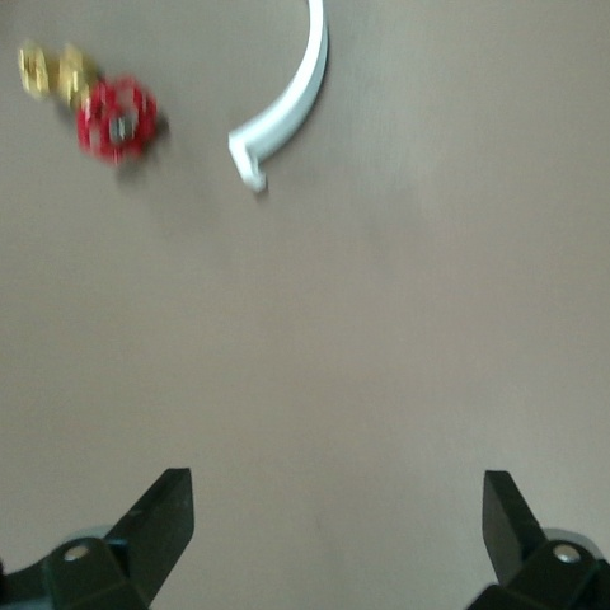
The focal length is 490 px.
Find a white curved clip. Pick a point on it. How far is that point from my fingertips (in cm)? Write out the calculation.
Where the fingertips would meet: pixel (337, 496), depth: about 16.4 cm
White curved clip: pixel (256, 140), depth: about 29.5 cm
Ahead = object depth - fingertip depth = 29.5 - 16.4 = 13.1 cm
Right of the fingertips: about -5.7 cm
Down from the fingertips: about -16.4 cm
Straight-line distance = sqrt(ahead^2 + right^2 + down^2) = sqrt(13.1^2 + (-5.7)^2 + (-16.4)^2) = 21.7 cm
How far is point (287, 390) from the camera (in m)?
0.325
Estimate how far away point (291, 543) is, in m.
0.332
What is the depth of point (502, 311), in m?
0.315
